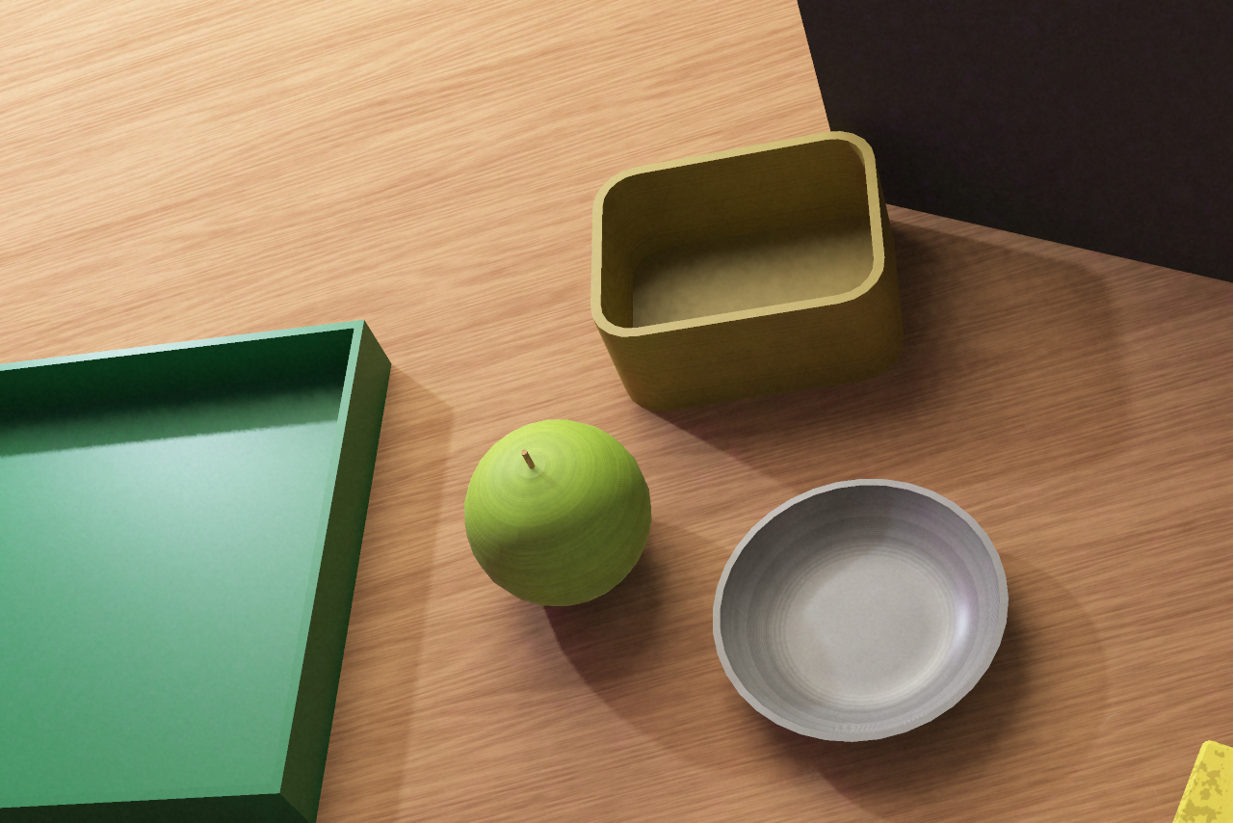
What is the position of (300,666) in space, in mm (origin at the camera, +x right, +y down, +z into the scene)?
(-128, 103, 749)

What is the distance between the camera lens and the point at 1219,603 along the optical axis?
0.695m

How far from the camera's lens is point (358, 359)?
2.748 feet

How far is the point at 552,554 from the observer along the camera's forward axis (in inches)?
28.43

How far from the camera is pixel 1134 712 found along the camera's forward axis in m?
0.680

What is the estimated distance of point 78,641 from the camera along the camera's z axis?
82.8 centimetres

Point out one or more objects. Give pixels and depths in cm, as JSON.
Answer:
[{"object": "bin", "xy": [745, 260], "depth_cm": 84.9}]

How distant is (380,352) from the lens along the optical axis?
2.836 feet

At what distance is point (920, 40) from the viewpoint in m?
0.746

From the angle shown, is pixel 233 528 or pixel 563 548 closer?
pixel 563 548

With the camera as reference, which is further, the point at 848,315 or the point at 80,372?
the point at 80,372

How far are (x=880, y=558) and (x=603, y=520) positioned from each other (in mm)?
113

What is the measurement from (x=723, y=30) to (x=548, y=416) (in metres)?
0.242

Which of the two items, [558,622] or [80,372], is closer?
[558,622]

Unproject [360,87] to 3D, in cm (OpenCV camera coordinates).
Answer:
(-13.8, -17.4, 99.5)

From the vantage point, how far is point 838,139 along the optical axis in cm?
80.5

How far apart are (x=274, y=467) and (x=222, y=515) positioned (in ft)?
0.105

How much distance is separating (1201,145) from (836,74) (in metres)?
0.157
